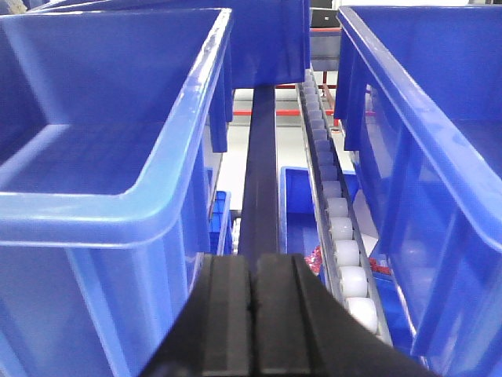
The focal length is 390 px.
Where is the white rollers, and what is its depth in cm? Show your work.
Pixel: (345, 254)
Edges: (335, 253), (358, 253)
Size in the image = 358 - 335 = 23 px
Real size: about 2.3 cm
Distance from the camera = focal length * real size / size in the image = 390 * 2.3 / 23 = 39.0 cm
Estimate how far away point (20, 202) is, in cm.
15.4
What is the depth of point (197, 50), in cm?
55.6
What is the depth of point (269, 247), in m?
0.359
